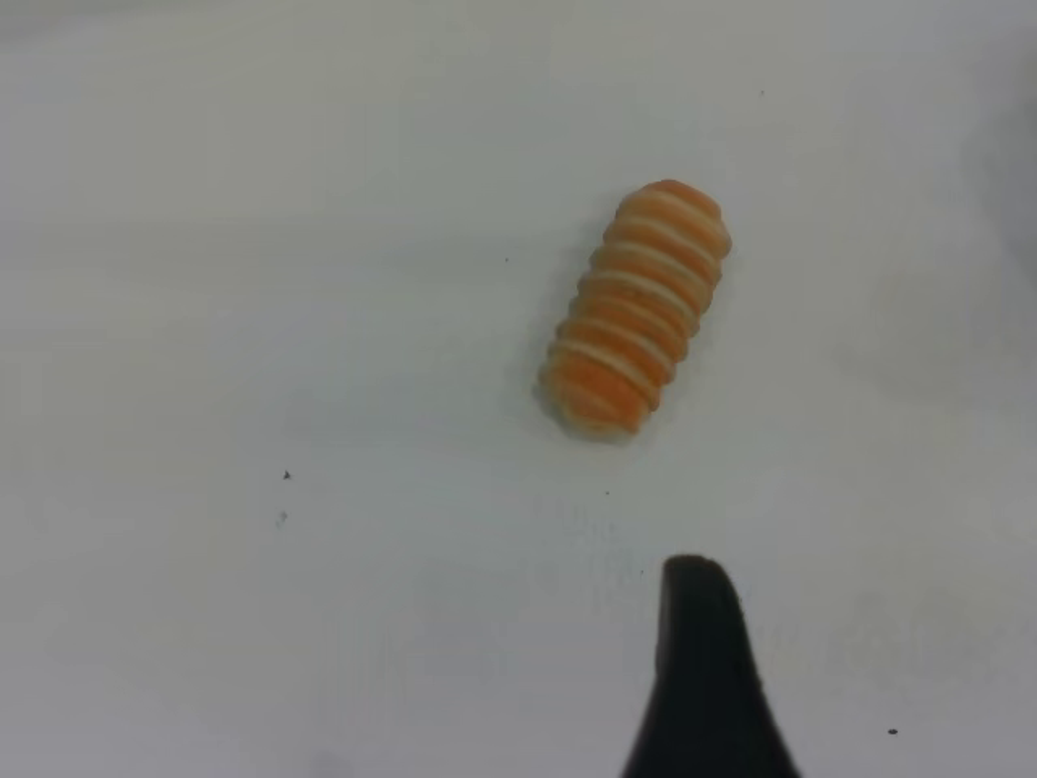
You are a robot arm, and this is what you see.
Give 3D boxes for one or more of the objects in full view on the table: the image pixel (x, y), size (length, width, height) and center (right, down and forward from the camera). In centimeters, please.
orange ridged croissant: [652, 279]; [14.4, 6.1, 4.0]; [6.1, -4.1, 50.2] cm

